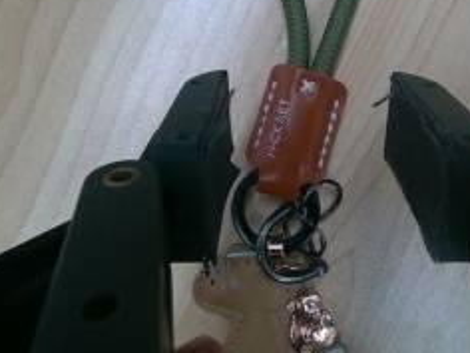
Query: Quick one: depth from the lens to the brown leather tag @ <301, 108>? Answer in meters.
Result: 0.132 meters
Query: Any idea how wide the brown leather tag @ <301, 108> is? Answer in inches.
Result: 0.9 inches
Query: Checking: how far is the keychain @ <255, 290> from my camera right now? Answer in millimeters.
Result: 137 millimeters
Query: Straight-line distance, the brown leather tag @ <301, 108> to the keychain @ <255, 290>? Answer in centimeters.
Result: 5.9 centimeters
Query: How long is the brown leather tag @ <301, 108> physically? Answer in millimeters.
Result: 39 millimeters
